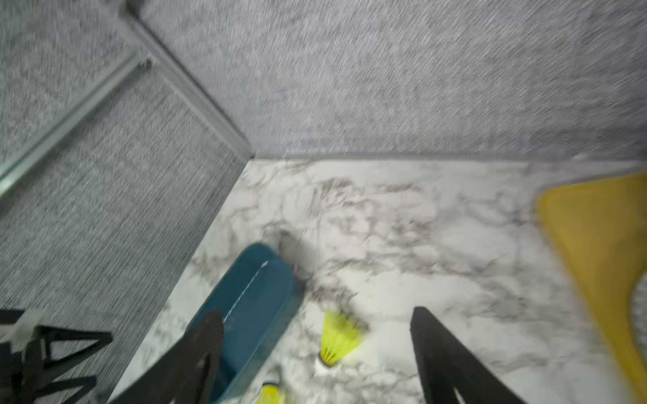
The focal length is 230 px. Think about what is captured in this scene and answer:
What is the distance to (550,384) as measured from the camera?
0.248 meters

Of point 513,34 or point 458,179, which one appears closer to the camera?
point 513,34

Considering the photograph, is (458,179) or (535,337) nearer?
(535,337)

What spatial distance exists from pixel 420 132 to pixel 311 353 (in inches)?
17.51

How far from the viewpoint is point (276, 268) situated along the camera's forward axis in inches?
19.83

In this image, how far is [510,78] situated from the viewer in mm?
333

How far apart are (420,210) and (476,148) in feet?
0.516

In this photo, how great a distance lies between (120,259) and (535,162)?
921mm

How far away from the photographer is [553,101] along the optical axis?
0.331 meters

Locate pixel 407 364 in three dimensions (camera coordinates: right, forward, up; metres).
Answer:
(0.127, 0.311, -0.216)

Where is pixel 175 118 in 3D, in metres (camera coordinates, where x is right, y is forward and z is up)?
(-0.410, 0.665, 0.214)

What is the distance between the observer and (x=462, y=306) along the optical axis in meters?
0.317

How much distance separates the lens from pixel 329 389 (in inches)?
13.39

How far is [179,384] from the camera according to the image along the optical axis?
0.222 ft

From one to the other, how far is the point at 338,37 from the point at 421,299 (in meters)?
0.427

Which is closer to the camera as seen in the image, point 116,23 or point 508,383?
point 508,383

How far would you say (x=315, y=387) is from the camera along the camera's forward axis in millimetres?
350
